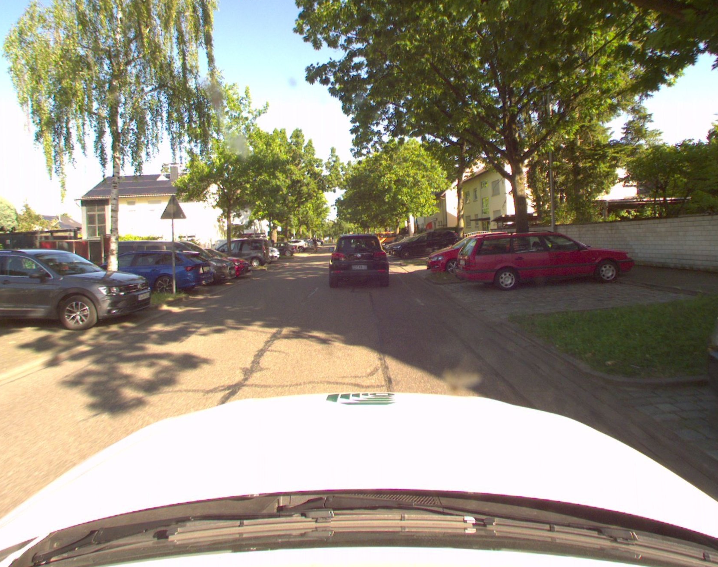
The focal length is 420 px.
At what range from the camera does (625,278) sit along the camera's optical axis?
1080cm

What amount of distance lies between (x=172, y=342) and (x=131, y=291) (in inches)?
106

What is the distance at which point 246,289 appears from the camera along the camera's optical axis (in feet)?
48.7

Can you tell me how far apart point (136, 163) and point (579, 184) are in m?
16.0

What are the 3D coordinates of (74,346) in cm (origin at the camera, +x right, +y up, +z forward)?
(-514, -111, 771)

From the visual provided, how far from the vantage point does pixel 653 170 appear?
40.3ft

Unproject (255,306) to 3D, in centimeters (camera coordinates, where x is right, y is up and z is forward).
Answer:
(-259, -54, 1066)

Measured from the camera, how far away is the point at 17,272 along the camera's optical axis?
8.80 meters

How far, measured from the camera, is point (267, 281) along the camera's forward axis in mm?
17497

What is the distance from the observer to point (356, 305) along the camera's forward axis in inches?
385

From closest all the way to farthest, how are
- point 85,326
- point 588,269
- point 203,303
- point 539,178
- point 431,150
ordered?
point 85,326, point 588,269, point 203,303, point 539,178, point 431,150

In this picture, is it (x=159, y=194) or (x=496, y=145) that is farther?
(x=159, y=194)

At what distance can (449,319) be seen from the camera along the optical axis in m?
8.09

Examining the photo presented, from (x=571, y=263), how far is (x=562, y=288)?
741 millimetres

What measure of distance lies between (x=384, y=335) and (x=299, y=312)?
2.87 m

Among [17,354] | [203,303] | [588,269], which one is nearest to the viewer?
[17,354]

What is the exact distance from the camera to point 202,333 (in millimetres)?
7781

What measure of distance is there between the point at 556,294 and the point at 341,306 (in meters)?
5.00

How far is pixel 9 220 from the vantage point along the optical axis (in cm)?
2119

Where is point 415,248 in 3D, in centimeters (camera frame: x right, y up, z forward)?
(366, 232, 2707)

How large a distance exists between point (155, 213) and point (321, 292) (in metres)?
34.1

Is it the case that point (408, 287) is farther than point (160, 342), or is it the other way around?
point (408, 287)
